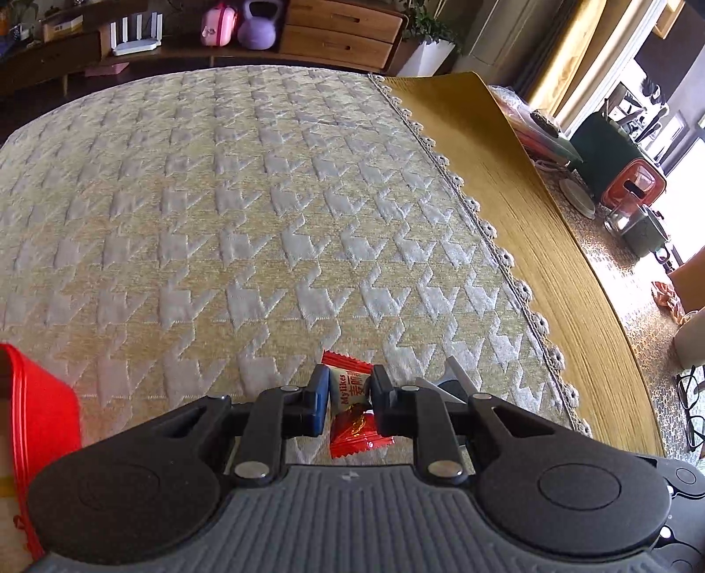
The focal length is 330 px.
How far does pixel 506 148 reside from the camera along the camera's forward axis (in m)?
0.407

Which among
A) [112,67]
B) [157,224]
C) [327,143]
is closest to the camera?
[157,224]

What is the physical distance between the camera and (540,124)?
16.88 inches

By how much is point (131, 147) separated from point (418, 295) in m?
0.285

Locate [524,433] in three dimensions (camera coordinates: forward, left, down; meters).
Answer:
(0.073, -0.046, 0.037)

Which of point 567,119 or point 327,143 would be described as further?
point 567,119

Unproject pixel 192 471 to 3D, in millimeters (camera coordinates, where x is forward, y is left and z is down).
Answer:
(54, 31, 35)

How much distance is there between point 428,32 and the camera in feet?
3.671

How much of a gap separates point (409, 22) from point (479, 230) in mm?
1411

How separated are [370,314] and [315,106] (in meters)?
0.267

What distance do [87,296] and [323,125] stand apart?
0.276 metres

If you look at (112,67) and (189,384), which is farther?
(112,67)

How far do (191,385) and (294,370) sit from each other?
0.194 ft

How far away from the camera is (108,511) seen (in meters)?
0.038

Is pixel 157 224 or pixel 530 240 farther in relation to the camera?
pixel 530 240

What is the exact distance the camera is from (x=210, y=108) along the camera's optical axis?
290 millimetres

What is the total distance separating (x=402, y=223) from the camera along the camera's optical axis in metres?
0.270

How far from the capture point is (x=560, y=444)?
0.059 meters

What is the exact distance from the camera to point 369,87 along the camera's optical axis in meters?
0.408

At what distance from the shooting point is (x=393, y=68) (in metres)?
1.313

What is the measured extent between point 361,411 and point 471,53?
5.907ft

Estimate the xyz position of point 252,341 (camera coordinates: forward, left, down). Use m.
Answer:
(0.184, 0.055, 0.027)

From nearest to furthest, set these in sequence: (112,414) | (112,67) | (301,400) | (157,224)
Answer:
(301,400)
(112,414)
(157,224)
(112,67)
